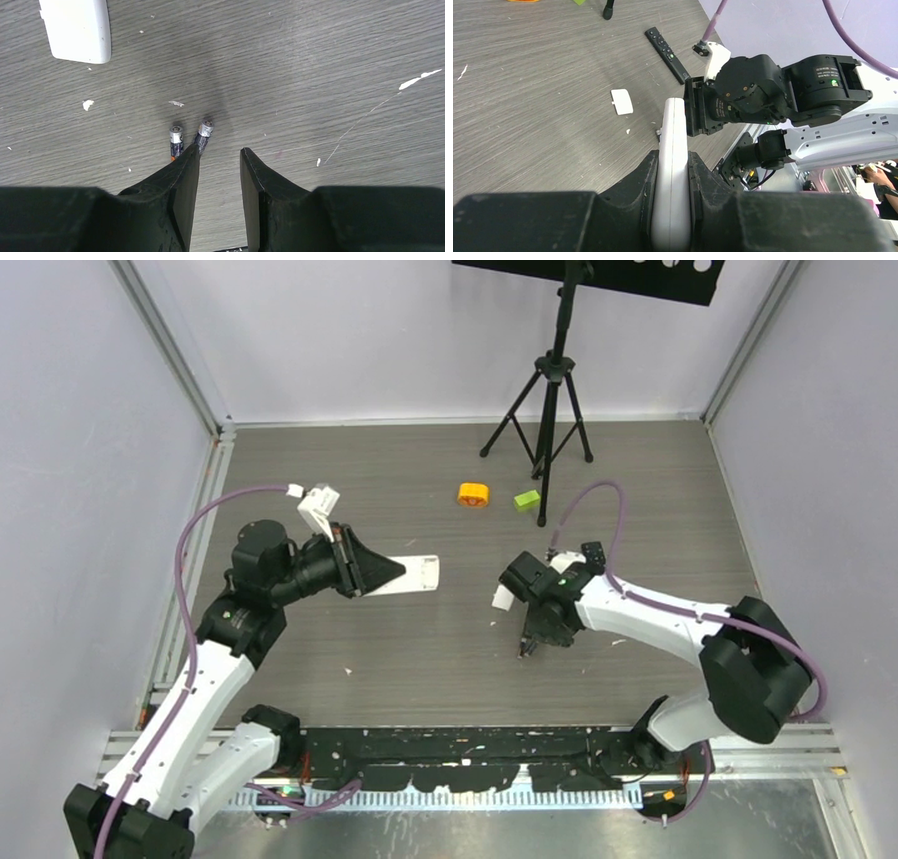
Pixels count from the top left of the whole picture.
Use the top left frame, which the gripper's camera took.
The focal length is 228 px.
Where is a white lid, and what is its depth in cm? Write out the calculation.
Pixel: (79, 29)
Endpoints: (46, 31), (110, 31)
Size in the image = 110 - 46 = 64 px
Actual size ≈ 3.7 cm
Distance from the camera = focal length * actual size / size in the image = 228 * 3.7 / 64 = 13.2 cm
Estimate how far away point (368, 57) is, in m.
0.147
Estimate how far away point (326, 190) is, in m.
0.035
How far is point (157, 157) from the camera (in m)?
0.185
